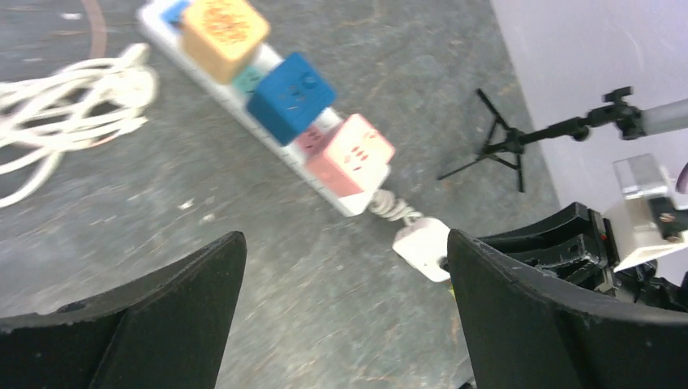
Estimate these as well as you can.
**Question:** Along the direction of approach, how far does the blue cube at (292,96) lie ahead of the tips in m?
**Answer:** 0.195 m.

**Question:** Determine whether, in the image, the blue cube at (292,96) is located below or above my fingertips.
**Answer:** Above.

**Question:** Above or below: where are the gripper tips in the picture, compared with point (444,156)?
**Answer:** Below.

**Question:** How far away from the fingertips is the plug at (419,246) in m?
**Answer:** 0.207 m.

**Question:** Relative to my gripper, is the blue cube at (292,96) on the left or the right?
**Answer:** Left.

